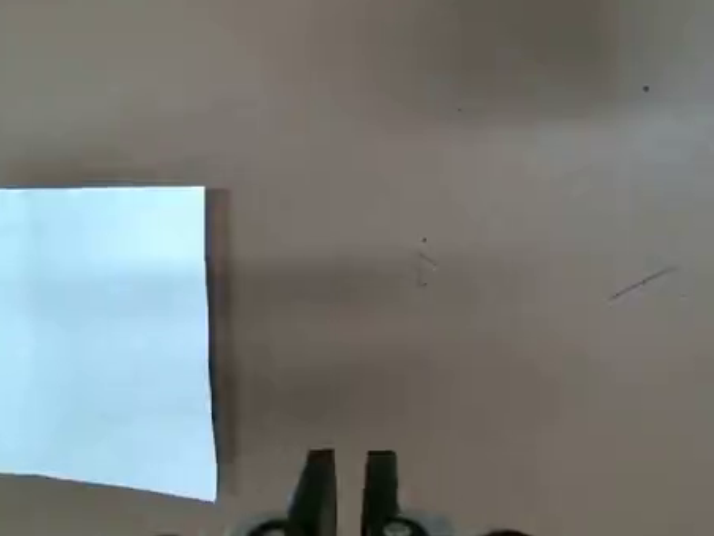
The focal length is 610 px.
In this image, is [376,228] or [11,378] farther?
[11,378]

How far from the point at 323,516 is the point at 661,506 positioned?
312 millimetres

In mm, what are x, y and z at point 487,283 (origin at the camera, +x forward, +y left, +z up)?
(367, -79, -10)

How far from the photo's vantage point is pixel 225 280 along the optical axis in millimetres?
405

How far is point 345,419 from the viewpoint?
15.56 inches

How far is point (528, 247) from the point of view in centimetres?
36.0

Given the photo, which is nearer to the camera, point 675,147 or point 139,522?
point 675,147

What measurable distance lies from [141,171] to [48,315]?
0.403ft

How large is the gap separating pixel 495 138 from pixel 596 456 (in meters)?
0.200

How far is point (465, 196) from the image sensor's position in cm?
36.5

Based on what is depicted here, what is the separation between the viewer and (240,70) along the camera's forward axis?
0.389 m

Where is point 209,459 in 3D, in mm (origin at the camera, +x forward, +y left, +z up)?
(416, 99, -129)

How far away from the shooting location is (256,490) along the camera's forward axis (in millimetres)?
414

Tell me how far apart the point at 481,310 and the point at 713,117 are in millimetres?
170

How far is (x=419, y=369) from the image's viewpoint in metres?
0.381

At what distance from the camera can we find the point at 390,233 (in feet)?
1.239

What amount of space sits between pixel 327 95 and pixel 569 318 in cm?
20.0

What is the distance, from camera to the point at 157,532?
43.3 cm

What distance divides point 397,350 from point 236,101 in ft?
0.615

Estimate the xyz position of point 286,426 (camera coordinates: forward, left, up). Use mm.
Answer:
(405, 46, -104)

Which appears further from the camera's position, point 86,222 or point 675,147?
point 86,222
